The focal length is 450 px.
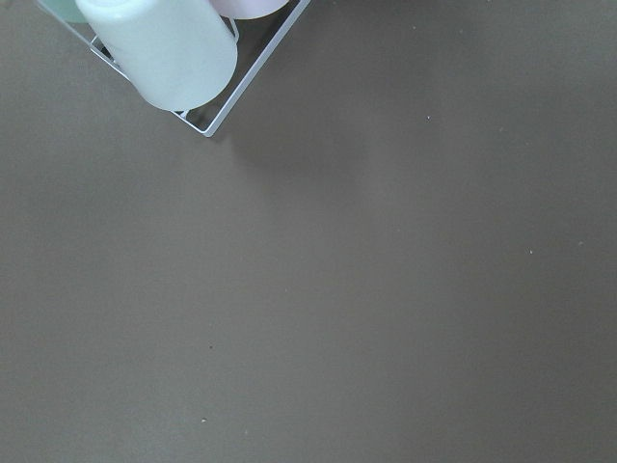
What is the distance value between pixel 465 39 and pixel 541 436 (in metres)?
0.326

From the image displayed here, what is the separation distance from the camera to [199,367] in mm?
379

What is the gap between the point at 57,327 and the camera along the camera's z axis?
0.390 metres

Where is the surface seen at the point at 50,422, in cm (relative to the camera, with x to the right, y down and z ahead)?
(-22.5, 16.4, 38.9)

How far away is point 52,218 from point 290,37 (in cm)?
26.0

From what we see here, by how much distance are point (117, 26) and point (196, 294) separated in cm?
21.8

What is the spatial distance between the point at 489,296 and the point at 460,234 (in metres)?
0.054

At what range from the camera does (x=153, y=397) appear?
1.252ft

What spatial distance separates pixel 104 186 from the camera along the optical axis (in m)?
0.390

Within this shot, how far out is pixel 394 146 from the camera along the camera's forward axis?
37.0 centimetres

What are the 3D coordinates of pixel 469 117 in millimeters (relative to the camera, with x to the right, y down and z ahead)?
(130, -95, 365)

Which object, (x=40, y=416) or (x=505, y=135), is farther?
(x=40, y=416)

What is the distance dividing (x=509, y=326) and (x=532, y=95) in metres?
0.187

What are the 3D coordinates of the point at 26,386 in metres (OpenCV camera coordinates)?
(-0.248, 0.133, 0.391)

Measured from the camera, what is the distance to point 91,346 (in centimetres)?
38.7

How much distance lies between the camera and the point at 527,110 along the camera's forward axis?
36.2cm

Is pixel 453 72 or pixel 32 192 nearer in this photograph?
pixel 453 72

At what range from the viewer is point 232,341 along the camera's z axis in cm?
37.7

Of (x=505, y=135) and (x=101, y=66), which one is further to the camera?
(x=101, y=66)

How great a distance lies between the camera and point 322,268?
37.2 centimetres

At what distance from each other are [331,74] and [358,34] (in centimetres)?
4.0
